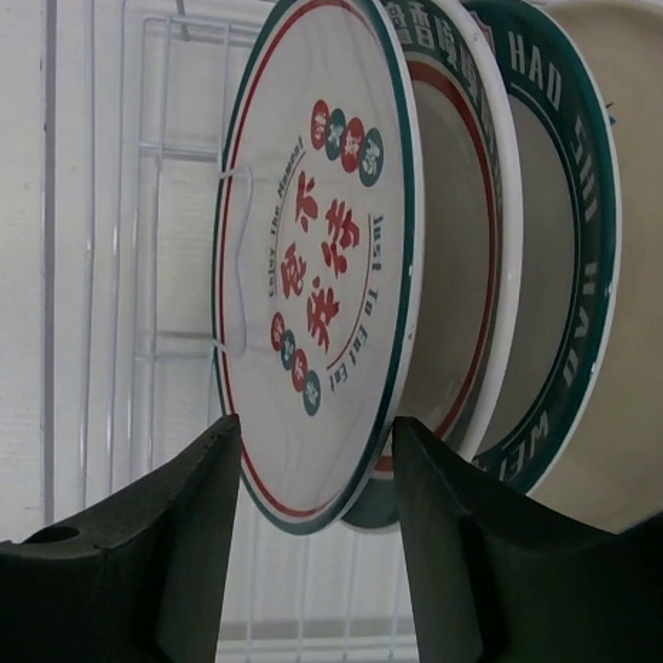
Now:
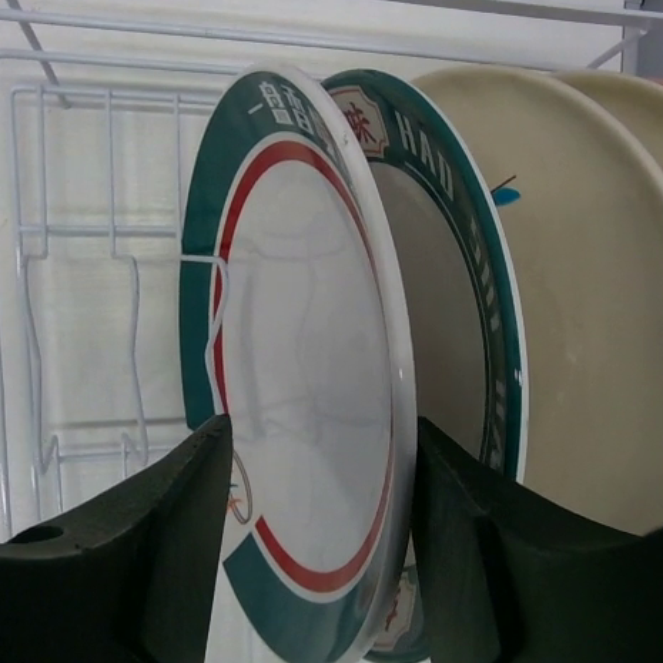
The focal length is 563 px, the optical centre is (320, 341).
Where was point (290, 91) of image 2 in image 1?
[421, 6]
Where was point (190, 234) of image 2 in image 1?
hidden
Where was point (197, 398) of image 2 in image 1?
hidden
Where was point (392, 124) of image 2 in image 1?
[504, 44]
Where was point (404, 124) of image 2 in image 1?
[516, 44]
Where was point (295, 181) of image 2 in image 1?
hidden
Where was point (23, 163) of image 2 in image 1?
[145, 88]
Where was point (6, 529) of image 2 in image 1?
[101, 422]
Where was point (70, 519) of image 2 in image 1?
on the gripper
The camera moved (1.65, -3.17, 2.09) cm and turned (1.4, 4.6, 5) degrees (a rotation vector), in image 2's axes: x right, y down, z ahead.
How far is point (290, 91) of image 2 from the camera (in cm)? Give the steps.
Match in image 1: (421, 6)
Lens distortion: small
With the camera's turn undone = (421, 6) rotated by (-1.4, -4.6, -5) degrees = (346, 22)
Parallax in y = 22 - 91 = -69 px
Pixels from centre = 22 - 341 = -319 px
Depth = (focal length * move down - pixels from centre * move ahead) / parallax = (563 * (-3.17) - (-319) * 2.09) / (-69) = (-1784.71 - (-666.71)) / (-69) = -1118 / (-69) = 16.2 cm
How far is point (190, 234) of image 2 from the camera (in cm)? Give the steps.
Match in image 1: hidden, so can't triangulate
Depth by eye: about 25.4 cm
